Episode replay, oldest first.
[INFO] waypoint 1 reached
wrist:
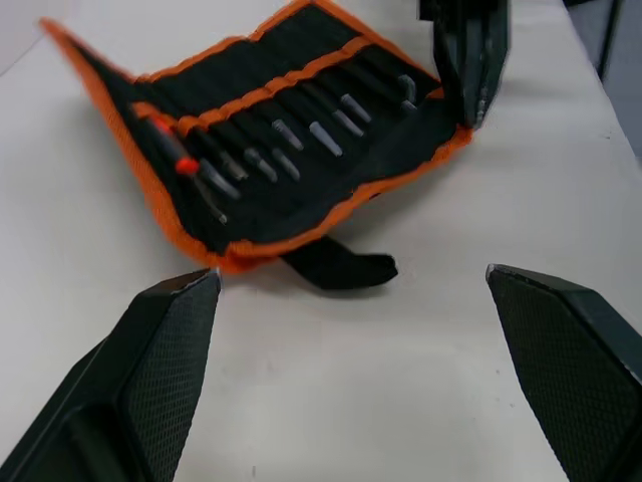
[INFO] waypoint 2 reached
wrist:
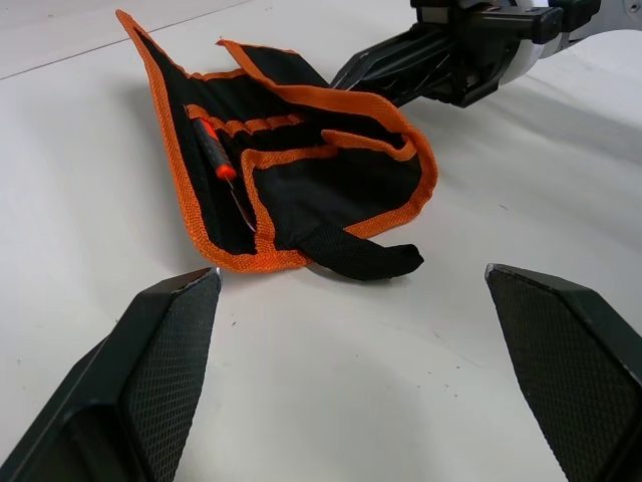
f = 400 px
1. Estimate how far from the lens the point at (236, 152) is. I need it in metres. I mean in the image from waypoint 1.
The distance from the camera to the point at (236, 152) is 0.211 metres.
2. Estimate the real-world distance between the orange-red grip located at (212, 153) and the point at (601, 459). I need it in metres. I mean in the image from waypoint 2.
The actual distance between the orange-red grip located at (212, 153) and the point at (601, 459) is close to 0.184 metres.
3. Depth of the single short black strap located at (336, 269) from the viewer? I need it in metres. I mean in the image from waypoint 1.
The camera sees the single short black strap located at (336, 269) at a depth of 0.170 metres.
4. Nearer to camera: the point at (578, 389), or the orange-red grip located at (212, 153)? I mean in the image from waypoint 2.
Of the orange-red grip located at (212, 153) and the point at (578, 389), the one nearer the lens is the point at (578, 389).
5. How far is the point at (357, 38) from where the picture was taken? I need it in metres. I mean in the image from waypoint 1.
As far as I can tell, the point at (357, 38) is 0.262 metres from the camera.
